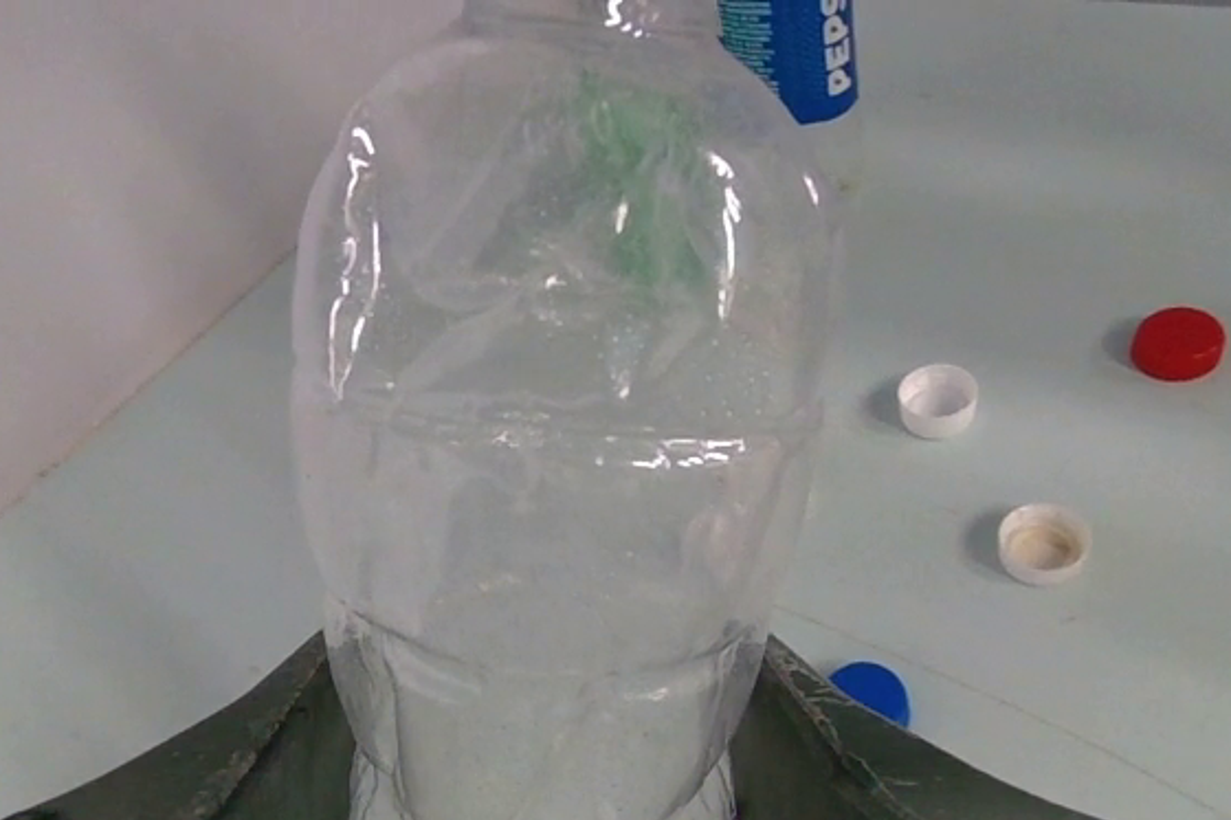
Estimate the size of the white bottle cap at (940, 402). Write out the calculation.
True size ≈ 3.2 cm
Endpoints: (897, 402), (977, 402)
Apparent size = 977 − 897 = 80 px
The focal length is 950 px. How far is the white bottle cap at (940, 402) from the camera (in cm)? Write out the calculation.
Depth = focal length × true size / apparent size = 950 × 3.2 / 80 = 38.0 cm
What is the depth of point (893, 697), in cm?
32.6
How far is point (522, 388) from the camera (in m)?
0.091
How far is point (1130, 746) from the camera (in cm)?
30.2
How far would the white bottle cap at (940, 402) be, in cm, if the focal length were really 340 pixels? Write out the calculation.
Depth = focal length × true size / apparent size = 340 × 3.2 / 80 = 13.6 cm
